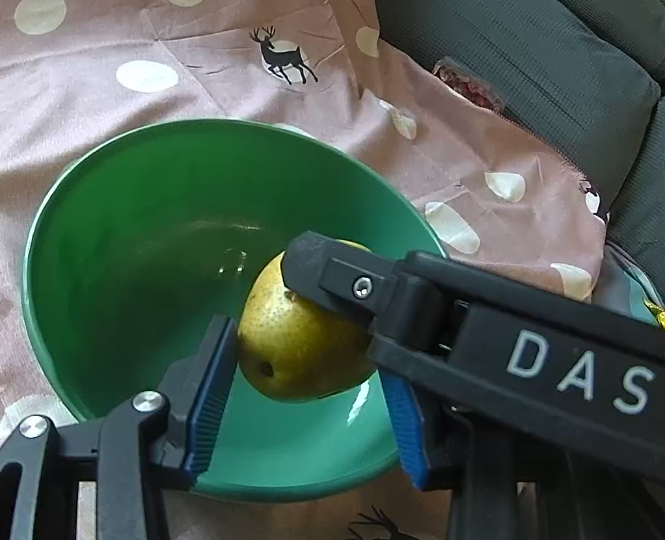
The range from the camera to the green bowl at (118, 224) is 0.201 metres.
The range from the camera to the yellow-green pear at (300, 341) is 0.113 metres.
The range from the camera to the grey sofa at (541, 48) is 0.531 metres.
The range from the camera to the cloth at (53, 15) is 0.306 metres.
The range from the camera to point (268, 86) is 0.419 metres.
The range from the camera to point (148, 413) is 0.072 metres.
